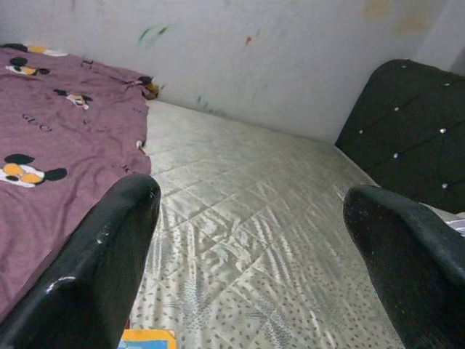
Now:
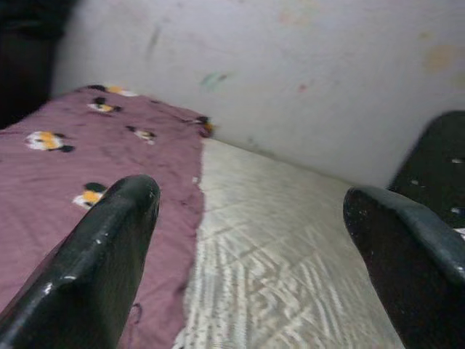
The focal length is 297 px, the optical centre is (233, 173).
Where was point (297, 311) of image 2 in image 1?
[248, 263]
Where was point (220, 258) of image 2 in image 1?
[168, 220]
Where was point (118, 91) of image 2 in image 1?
[41, 51]
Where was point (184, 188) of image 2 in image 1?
[126, 153]
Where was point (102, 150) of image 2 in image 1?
[26, 117]
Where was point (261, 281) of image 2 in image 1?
[212, 238]
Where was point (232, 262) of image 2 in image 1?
[181, 223]
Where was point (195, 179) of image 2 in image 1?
[139, 143]
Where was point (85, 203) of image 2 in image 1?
[8, 177]
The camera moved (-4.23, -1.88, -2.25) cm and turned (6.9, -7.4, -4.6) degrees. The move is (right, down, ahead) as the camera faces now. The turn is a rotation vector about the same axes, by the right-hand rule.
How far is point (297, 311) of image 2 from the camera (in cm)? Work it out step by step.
Match in image 1: (248, 263)
Lens distortion: small
Corrected for the turn = (248, 263) rotated by (-6.9, 7.4, 4.6) degrees = (279, 308)
Shift in x = 279 − 297 = -18 px
Pixels from centre = 279 − 233 = 46 px
Depth = (focal length × move right − pixels from centre × move ahead) ÷ shift = (297 × (-4.23) − 46 × (-2.25)) ÷ (-18) = (-1256.31 − (-103.5)) ÷ (-18) = -1152.81 ÷ (-18) = 64.0 cm
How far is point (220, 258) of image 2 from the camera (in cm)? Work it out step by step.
Match in image 1: (168, 220)
Lens distortion: small
Corrected for the turn = (168, 220) rotated by (-6.9, 7.4, 4.6) degrees = (201, 252)
Shift in x = 201 − 220 = -19 px
Pixels from centre = 201 − 233 = -32 px
Depth = (focal length × move right − pixels from centre × move ahead) ÷ shift = (297 × (-4.23) − (-32) × (-2.25)) ÷ (-19) = (-1256.31 − 72) ÷ (-19) = -1328.31 ÷ (-19) = 69.9 cm
